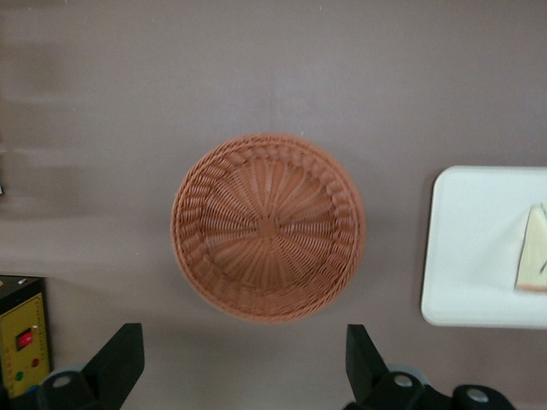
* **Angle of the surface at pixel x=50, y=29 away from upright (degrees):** 90 degrees
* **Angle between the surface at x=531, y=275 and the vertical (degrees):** 74 degrees
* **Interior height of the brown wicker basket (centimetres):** 4.7 cm
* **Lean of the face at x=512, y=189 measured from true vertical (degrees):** 90 degrees
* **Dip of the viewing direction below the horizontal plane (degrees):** 81 degrees
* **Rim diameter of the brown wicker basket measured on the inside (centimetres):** 27.4 cm
